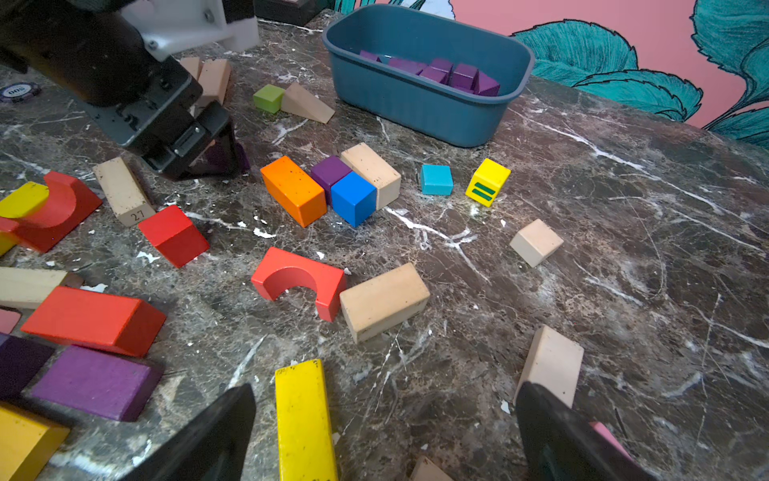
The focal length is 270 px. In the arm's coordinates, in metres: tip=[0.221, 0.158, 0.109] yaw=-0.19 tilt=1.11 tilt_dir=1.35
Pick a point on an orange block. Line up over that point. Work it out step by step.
Orange block: pixel (297, 193)
Where the gripper would land: (370, 431)
Offset right in the picture: about -0.072 m
Offset up in the picture: about 0.162 m
Picture right, in the arm's axes = (cos(yaw), sin(yaw)) = (cos(-0.19), sin(-0.19)) = (0.982, -0.189)
Picture up, in the arm's axes = (-sin(yaw), cos(yaw)) = (0.189, 0.982)
Move = offset right * picture right + offset up * picture up = -0.072 * (0.982, -0.189) + 0.162 * (0.189, 0.982) = (-0.040, 0.173) m
New position = tip + move = (0.221, 0.158) + (-0.040, 0.173) = (0.181, 0.331) m
Distance to move = sqrt((-0.040)^2 + 0.173^2) = 0.178 m
Lined up already (within 0.02 m)? 0.178 >= 0.02, so no
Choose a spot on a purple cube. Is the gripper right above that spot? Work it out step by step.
Purple cube: pixel (92, 381)
Where the gripper would land: (370, 431)
Offset right in the picture: about -0.173 m
Offset up in the picture: about 0.019 m
Picture right, in the arm's axes = (cos(yaw), sin(yaw)) = (cos(-0.19), sin(-0.19)) = (0.982, -0.189)
Picture up, in the arm's axes = (-sin(yaw), cos(yaw)) = (0.189, 0.982)
Move = offset right * picture right + offset up * picture up = -0.173 * (0.982, -0.189) + 0.019 * (0.189, 0.982) = (-0.166, 0.051) m
New position = tip + move = (0.221, 0.158) + (-0.166, 0.051) = (0.055, 0.209) m
Distance to move = sqrt((-0.166)^2 + 0.051^2) = 0.174 m
Lined up (within 0.02 m)? 0.174 >= 0.02, so no
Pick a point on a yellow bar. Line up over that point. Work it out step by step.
Yellow bar: pixel (305, 445)
Where the gripper would land: (370, 431)
Offset right in the picture: about -0.038 m
Offset up in the picture: about -0.008 m
Picture right, in the arm's axes = (cos(yaw), sin(yaw)) = (cos(-0.19), sin(-0.19)) = (0.982, -0.189)
Picture up, in the arm's axes = (-sin(yaw), cos(yaw)) = (0.189, 0.982)
Move = offset right * picture right + offset up * picture up = -0.038 * (0.982, -0.189) + (-0.008) * (0.189, 0.982) = (-0.039, -0.001) m
New position = tip + move = (0.221, 0.158) + (-0.039, -0.001) = (0.182, 0.157) m
Distance to move = sqrt((-0.039)^2 + (-0.001)^2) = 0.039 m
Lined up already (within 0.02 m)? 0.039 >= 0.02, so no
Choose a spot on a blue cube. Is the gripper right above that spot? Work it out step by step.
Blue cube: pixel (353, 194)
Where the gripper would land: (370, 431)
Offset right in the picture: about -0.022 m
Offset up in the picture: about 0.163 m
Picture right, in the arm's axes = (cos(yaw), sin(yaw)) = (cos(-0.19), sin(-0.19)) = (0.982, -0.189)
Picture up, in the arm's axes = (-sin(yaw), cos(yaw)) = (0.189, 0.982)
Move = offset right * picture right + offset up * picture up = -0.022 * (0.982, -0.189) + 0.163 * (0.189, 0.982) = (0.009, 0.164) m
New position = tip + move = (0.221, 0.158) + (0.009, 0.164) = (0.230, 0.322) m
Distance to move = sqrt(0.009^2 + 0.164^2) = 0.164 m
Lined up (within 0.02 m)? 0.164 >= 0.02, so no
